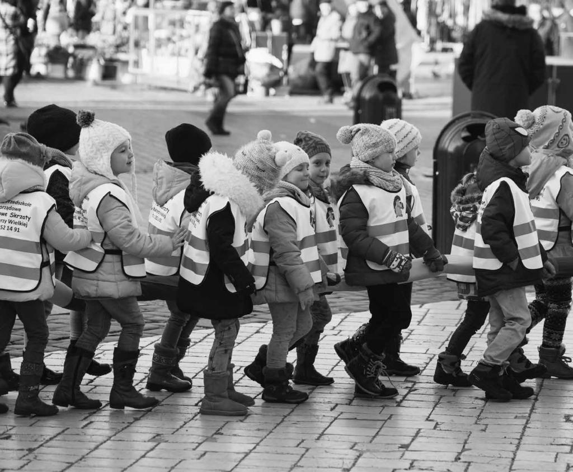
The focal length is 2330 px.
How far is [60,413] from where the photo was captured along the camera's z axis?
37.4ft

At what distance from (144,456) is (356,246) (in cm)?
217

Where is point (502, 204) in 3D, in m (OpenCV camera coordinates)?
(1.09, -0.16, 11.77)

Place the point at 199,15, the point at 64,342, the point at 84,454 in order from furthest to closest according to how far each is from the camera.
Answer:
the point at 199,15
the point at 64,342
the point at 84,454

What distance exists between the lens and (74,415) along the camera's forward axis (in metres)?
11.3

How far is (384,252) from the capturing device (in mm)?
11672

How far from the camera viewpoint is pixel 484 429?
10867 mm

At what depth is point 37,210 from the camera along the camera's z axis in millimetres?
11062

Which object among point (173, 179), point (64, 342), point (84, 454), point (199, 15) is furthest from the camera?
point (199, 15)

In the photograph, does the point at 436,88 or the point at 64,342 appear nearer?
the point at 64,342

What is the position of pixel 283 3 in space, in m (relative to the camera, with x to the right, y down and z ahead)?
(-0.06, -5.60, 56.12)

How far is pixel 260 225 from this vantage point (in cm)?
1162

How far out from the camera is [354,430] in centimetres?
1091

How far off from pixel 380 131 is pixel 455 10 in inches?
2151

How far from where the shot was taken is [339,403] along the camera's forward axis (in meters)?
11.9

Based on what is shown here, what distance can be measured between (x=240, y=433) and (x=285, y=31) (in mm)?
42837

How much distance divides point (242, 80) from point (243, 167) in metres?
32.3

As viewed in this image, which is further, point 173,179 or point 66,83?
point 66,83

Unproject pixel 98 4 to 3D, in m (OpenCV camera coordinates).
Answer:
(-4.10, -5.06, 50.84)

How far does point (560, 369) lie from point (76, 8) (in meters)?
40.3

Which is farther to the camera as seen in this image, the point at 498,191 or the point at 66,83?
the point at 66,83

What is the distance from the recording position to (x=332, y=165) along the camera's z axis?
2675cm

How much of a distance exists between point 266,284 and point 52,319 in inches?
166
